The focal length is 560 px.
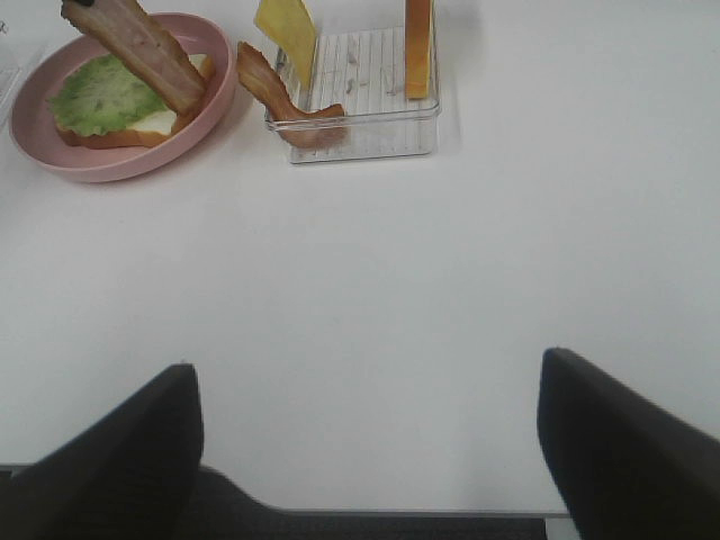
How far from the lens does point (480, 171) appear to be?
0.430 metres

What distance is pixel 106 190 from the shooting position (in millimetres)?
473

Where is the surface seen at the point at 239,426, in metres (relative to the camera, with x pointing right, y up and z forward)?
(-0.073, -0.108, 0.342)

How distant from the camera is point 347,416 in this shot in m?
0.336

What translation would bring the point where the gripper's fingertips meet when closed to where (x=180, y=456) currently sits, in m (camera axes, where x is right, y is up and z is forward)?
(-0.034, -0.008, -0.014)

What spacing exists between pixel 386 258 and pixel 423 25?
0.183 metres

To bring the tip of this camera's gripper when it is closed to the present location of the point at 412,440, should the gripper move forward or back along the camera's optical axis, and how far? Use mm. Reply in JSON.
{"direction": "forward", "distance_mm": 203}

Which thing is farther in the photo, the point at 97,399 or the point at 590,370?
the point at 97,399

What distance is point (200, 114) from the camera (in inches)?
18.37

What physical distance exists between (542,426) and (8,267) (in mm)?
447

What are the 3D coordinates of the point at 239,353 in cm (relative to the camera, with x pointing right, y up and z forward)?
(-7.9, -6.9, 37.0)

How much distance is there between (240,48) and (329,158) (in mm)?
104

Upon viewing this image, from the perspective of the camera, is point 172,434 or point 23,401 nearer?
point 172,434

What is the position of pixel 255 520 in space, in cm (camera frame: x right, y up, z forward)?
(-5.7, -14.9, 31.1)

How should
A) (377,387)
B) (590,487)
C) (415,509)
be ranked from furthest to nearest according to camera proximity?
(377,387)
(415,509)
(590,487)

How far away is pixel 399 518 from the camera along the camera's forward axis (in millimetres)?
306

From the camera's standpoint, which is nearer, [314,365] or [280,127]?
[314,365]

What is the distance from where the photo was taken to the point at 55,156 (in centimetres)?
49.0

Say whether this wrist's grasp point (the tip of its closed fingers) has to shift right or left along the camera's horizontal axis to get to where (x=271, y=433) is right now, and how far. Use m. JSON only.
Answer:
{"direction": "left", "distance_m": 0.053}

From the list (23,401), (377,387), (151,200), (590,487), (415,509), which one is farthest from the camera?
(151,200)

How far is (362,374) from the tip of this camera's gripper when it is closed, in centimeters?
23.4

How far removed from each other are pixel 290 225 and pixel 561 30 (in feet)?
1.005

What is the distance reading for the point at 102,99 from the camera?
496mm

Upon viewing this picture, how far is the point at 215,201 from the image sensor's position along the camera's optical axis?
17.73 inches

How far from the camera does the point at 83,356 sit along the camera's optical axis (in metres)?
0.385

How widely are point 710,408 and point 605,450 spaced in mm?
272

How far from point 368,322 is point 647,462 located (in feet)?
0.961
